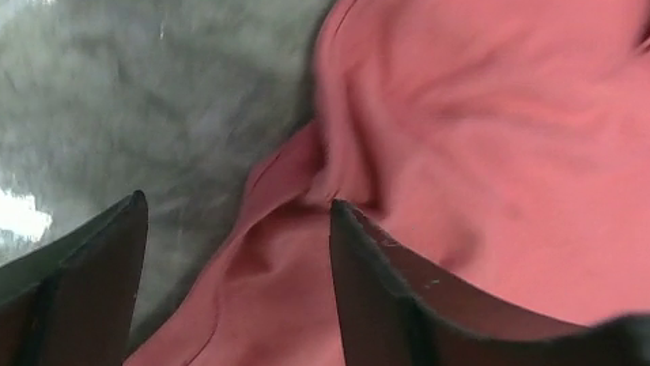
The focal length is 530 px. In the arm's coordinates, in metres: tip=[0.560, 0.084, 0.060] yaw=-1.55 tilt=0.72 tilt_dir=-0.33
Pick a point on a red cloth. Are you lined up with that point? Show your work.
Red cloth: at (506, 68)
Spot straight below the gripper: (208, 171)
Offset right in the picture ≈ 0.119 m
Offset up in the picture ≈ 0.036 m
Picture right, in the arm's axes = (cos(yaw), sin(yaw)) = (cos(-1.55), sin(-1.55)) = (0.021, -1.000)
Picture up, in the arm's axes = (-sin(yaw), cos(yaw)) = (1.000, 0.021)
Move = offset right × picture right + offset up × picture up = 0.119 × (0.021, -1.000) + 0.036 × (1.000, 0.021) = (0.038, -0.118) m
Goal = tip + move = (0.560, 0.084) + (0.038, -0.118) = (0.598, -0.034) m
Length of the move = √(0.038² + (-0.118)²) = 0.124 m
Lined up (within 0.02 m)? 0.124 ≥ 0.02, so no
